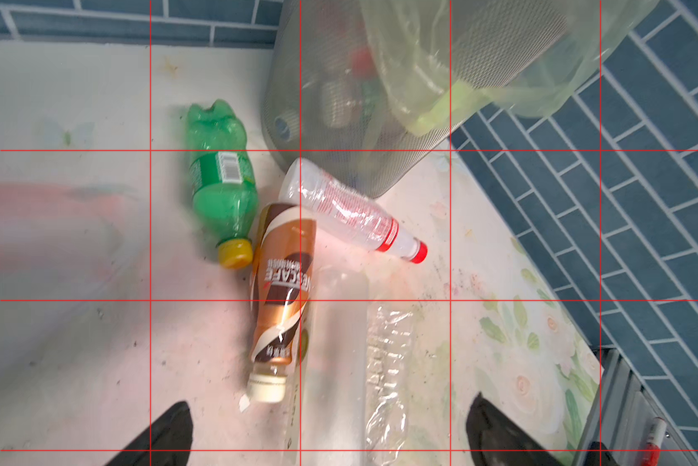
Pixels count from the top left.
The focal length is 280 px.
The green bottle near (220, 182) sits 22 centimetres from the gripper's fingertips.
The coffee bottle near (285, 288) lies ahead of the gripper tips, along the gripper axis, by 15 centimetres.
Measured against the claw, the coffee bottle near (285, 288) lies left.
